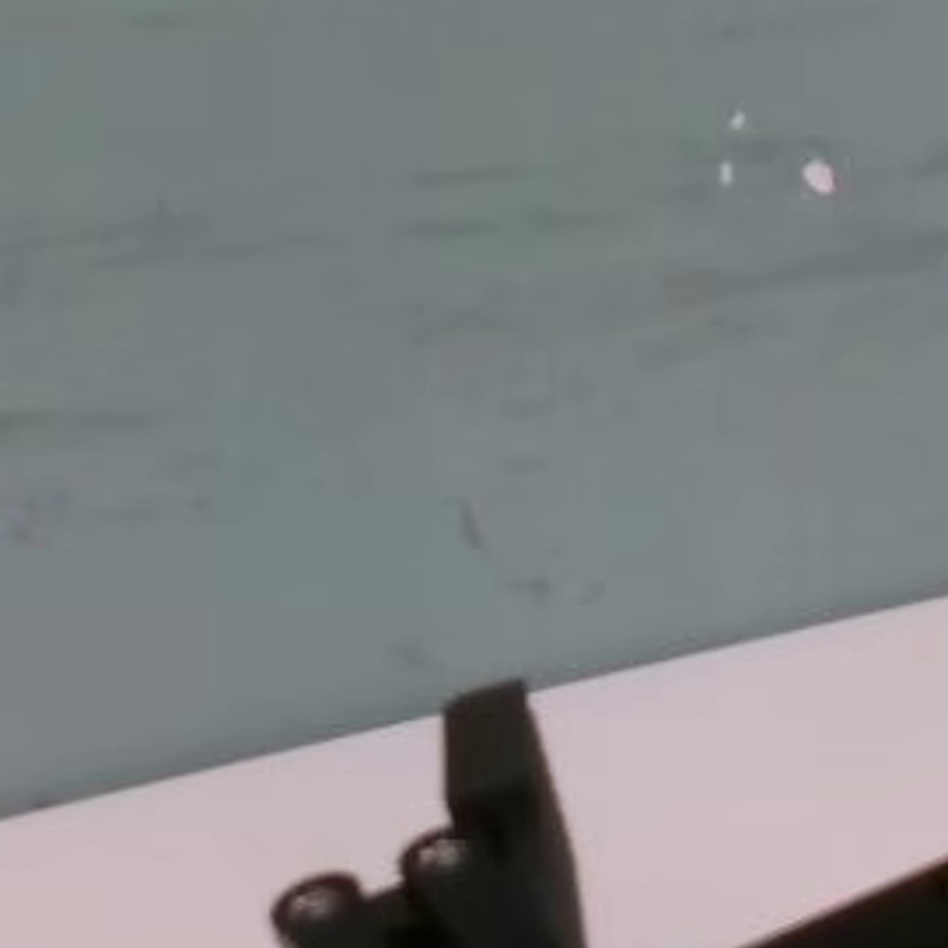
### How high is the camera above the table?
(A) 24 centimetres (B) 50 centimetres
(A)

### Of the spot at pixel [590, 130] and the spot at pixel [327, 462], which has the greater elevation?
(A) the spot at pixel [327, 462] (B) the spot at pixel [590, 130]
(B)

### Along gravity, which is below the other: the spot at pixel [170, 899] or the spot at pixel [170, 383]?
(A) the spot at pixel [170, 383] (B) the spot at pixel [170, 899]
(B)

